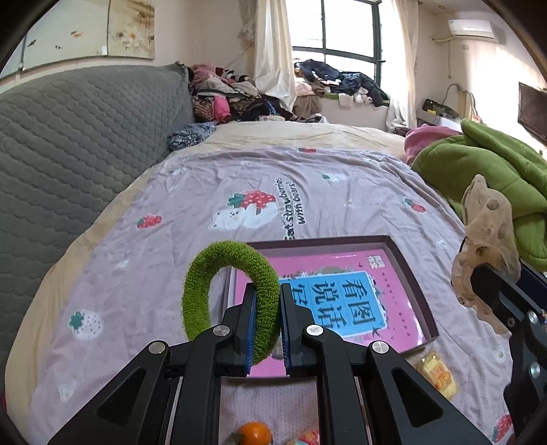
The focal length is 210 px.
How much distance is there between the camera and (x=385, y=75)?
2.17 metres

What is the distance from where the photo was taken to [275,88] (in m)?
1.81

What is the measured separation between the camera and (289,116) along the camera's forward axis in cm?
189.7

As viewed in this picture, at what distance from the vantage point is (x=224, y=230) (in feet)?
1.42

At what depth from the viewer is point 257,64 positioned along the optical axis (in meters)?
1.74

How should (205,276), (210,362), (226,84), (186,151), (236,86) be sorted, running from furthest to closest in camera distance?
(236,86) > (226,84) > (186,151) > (205,276) > (210,362)

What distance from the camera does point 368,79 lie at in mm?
2052

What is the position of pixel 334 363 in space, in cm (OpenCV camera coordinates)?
(2.2, 4.4, 6.0)

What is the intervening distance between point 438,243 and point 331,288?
304 millimetres

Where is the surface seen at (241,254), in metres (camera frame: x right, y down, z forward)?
(-0.017, 0.011, 0.121)

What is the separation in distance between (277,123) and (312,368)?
1.52 m

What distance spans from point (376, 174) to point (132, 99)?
1095 millimetres

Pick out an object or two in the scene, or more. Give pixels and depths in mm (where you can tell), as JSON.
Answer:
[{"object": "yellow wrapped snack", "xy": [436, 373]}, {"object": "strawberry-print bedsheet", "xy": [205, 192], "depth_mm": 553}, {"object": "shallow box", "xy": [403, 264], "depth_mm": 319}, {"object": "orange ball", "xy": [255, 433]}, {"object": "pink booklet", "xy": [335, 301], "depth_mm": 301}, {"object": "fuzzy green hair ring", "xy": [222, 274]}]

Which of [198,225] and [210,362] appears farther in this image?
[198,225]

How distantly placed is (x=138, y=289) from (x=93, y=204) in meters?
0.46

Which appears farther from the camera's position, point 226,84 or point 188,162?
point 226,84

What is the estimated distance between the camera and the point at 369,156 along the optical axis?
76.2 cm

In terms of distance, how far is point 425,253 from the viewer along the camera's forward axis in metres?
0.36
